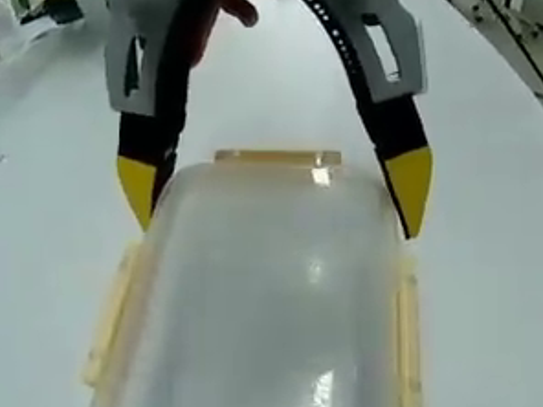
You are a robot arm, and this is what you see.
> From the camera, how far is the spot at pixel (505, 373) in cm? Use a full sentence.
The distance between the lens and the spot at pixel (505, 373) is 17.1 cm.
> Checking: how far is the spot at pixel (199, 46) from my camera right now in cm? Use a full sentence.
The spot at pixel (199, 46) is at a depth of 15.2 cm.
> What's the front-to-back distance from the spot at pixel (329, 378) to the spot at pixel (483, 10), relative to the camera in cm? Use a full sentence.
The depth gap between the spot at pixel (329, 378) and the farther spot at pixel (483, 10) is 259.3 cm.
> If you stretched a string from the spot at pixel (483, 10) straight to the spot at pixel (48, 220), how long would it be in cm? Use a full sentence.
The direct distance between the spot at pixel (483, 10) and the spot at pixel (48, 220) works out to 365.8 cm.
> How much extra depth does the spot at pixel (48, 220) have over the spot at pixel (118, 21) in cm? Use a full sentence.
How much farther the spot at pixel (48, 220) is than the spot at pixel (118, 21) from the camera: 14.5 cm.
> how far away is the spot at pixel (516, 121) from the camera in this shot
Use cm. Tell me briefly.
The spot at pixel (516, 121) sits 32.3 cm from the camera.
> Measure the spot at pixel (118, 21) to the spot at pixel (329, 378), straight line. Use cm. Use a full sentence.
The distance separating the spot at pixel (118, 21) and the spot at pixel (329, 378) is roughly 16.8 cm.
